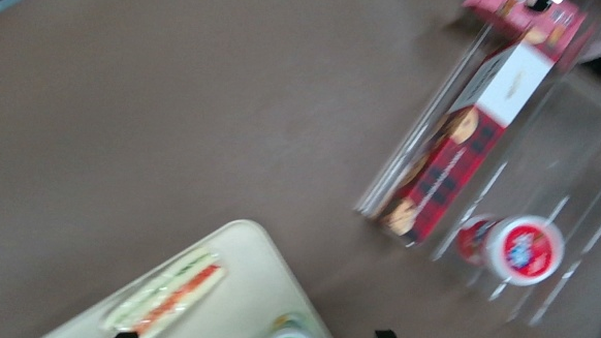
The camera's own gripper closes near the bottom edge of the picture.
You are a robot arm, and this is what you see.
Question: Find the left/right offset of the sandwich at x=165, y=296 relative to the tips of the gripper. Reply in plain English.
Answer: Roughly 0.140 meters left.

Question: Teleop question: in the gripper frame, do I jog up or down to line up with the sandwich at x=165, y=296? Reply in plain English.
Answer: Go down.

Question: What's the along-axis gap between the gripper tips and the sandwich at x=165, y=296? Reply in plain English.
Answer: I'd say 0.323 meters.

